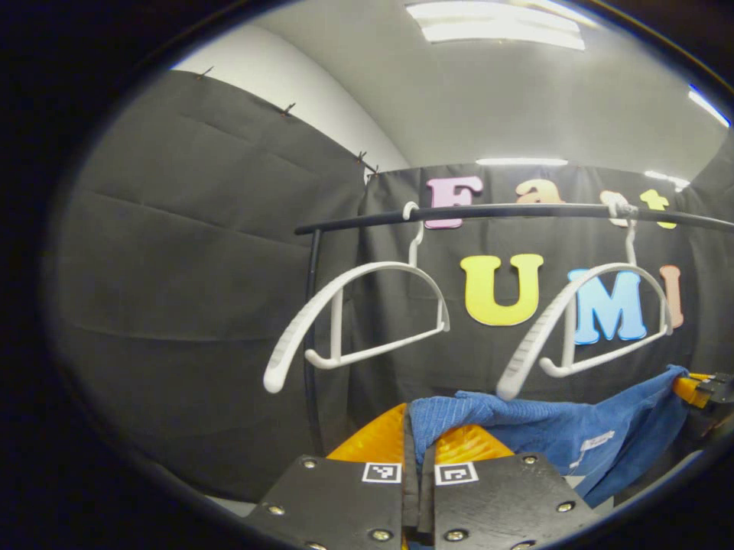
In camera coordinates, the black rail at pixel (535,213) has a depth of 22.8 centimeters.
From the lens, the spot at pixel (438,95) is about 165.5 centimeters away.
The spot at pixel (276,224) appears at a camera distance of 89.5 centimeters.
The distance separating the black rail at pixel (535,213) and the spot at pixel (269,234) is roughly 86.3 centimeters.
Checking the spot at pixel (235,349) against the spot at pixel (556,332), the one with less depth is the spot at pixel (556,332).
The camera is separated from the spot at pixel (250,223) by 80.5 centimeters.
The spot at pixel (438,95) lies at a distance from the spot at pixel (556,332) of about 241.3 centimeters.
